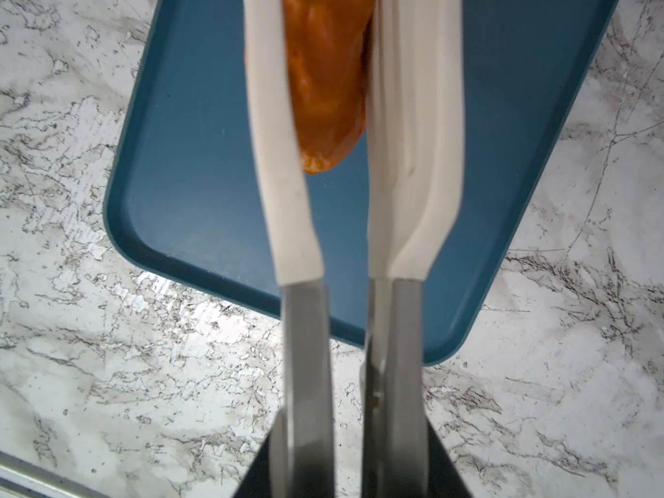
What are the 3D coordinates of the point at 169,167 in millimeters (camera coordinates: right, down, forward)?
(-108, -53, 227)

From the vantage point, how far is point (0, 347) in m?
0.257

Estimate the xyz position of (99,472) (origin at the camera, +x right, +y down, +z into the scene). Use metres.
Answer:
(-0.179, 0.162, 0.281)

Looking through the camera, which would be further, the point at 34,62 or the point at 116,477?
the point at 116,477

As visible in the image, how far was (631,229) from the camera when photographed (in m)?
0.245

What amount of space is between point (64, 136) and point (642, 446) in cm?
52.2

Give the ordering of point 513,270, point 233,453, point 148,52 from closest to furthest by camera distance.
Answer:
1. point 148,52
2. point 513,270
3. point 233,453

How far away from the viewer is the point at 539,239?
0.246 meters

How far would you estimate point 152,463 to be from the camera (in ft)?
0.920

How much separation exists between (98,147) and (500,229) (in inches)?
11.28

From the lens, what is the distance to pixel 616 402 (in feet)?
0.916

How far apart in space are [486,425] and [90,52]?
1.289 ft

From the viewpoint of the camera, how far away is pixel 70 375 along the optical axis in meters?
0.263

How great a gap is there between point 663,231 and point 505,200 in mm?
143

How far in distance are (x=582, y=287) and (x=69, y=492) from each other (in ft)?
1.430

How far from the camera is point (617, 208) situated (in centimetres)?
24.1

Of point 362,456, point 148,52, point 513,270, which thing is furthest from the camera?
point 513,270

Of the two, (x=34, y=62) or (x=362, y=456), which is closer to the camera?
(x=362, y=456)

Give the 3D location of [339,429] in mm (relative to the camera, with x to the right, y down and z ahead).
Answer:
(2, 40, 81)

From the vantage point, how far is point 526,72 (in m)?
0.212

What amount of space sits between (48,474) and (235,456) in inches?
5.58

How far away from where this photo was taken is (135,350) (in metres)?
0.259

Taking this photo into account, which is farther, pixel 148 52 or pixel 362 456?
pixel 148 52
